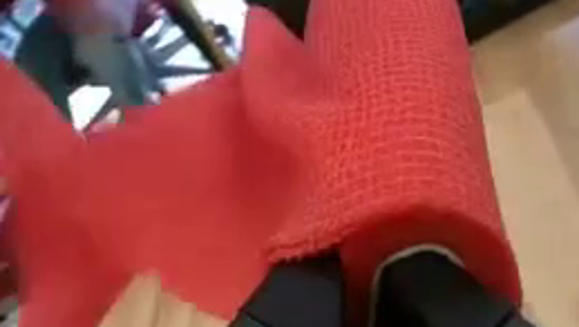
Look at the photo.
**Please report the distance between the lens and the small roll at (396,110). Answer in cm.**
10.9

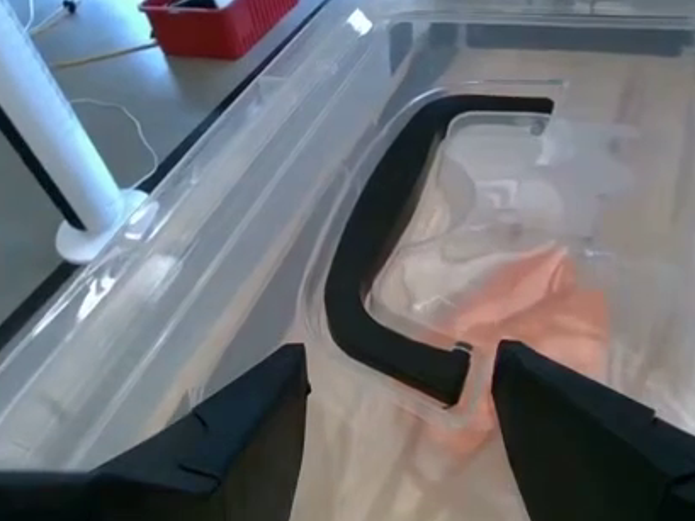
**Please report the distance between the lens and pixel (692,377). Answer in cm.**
22.8

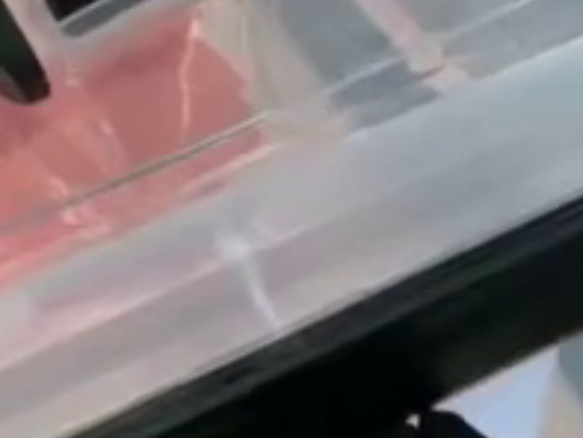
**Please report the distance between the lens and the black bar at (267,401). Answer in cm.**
9.4

